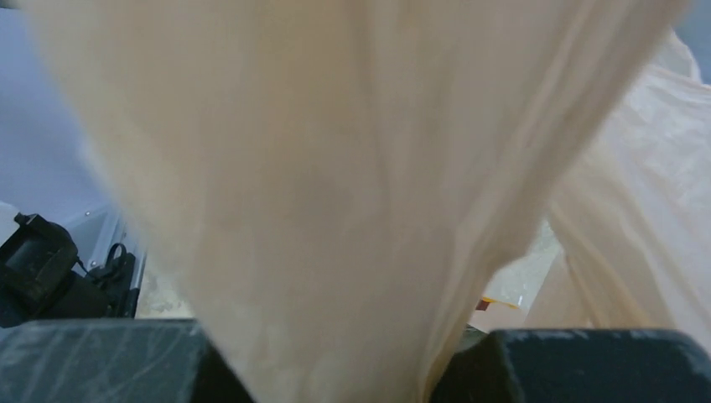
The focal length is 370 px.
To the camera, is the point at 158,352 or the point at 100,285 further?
the point at 100,285

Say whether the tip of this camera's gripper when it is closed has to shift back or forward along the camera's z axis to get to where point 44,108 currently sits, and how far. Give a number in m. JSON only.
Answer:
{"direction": "forward", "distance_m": 0.388}

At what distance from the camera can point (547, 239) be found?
12.91 inches

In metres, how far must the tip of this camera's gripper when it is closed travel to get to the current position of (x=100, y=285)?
0.460

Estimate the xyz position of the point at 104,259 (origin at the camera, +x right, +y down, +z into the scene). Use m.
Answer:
(-0.368, 0.075, 0.515)

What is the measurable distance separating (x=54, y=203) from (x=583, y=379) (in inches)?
31.64

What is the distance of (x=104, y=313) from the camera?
41.6cm

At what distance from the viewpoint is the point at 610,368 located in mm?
32

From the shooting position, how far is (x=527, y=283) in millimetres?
306

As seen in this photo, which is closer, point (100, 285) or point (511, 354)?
point (511, 354)

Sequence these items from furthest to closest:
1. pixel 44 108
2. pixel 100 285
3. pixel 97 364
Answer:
pixel 44 108 > pixel 100 285 > pixel 97 364

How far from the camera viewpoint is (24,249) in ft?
1.137

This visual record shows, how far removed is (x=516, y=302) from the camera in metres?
0.297

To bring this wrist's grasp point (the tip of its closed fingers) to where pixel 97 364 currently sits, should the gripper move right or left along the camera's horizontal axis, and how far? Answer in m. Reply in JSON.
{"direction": "left", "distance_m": 0.021}

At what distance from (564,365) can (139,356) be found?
0.038m

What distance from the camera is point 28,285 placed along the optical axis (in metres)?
0.341

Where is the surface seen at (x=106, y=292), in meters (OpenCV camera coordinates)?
(-0.315, 0.106, 0.443)

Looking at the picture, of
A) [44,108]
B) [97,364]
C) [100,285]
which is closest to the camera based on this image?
[97,364]

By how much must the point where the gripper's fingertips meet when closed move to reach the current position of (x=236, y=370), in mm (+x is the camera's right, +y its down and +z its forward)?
(-12, -8, -109)

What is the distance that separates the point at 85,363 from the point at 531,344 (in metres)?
0.040

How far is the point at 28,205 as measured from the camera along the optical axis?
0.606 meters

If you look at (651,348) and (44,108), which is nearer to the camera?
(651,348)

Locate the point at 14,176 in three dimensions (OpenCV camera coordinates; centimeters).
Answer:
(-55.6, -4.8, 57.6)

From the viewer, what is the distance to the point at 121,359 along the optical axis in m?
0.032

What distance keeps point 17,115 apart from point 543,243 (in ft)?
2.365

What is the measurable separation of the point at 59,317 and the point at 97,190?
1.079 feet
